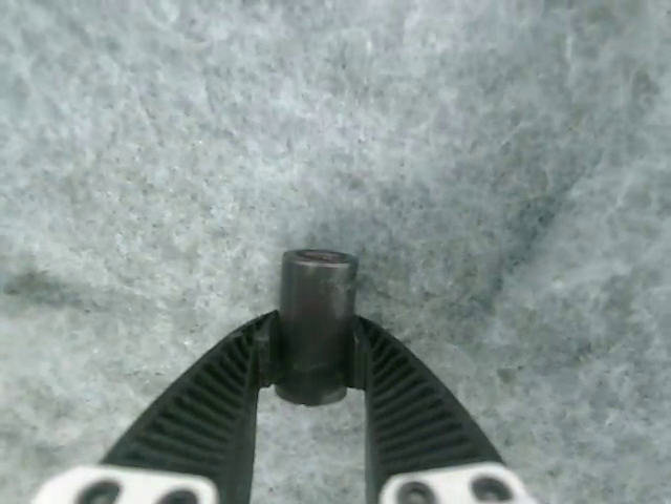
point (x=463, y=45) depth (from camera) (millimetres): 116
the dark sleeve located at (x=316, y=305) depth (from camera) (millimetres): 110
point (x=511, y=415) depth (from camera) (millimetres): 132
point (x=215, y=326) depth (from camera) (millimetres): 127
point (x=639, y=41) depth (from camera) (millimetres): 116
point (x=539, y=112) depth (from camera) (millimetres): 119
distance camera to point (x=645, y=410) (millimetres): 132
